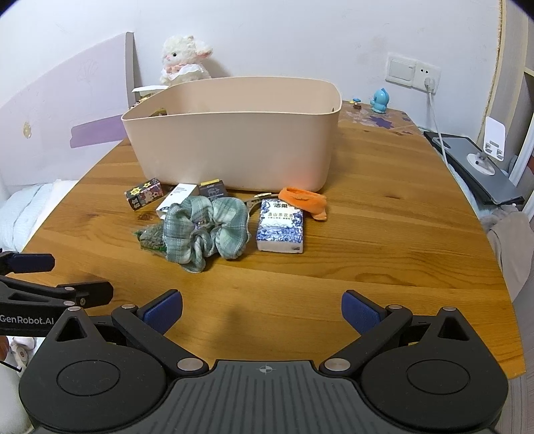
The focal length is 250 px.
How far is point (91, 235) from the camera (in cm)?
29.0
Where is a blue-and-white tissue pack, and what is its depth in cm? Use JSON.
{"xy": [280, 232], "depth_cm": 25.4}
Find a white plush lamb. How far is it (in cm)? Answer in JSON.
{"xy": [182, 56], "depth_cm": 52.2}
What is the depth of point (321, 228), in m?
0.288
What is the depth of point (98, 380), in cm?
4.2
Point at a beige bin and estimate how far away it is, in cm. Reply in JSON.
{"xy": [254, 133], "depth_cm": 25.5}
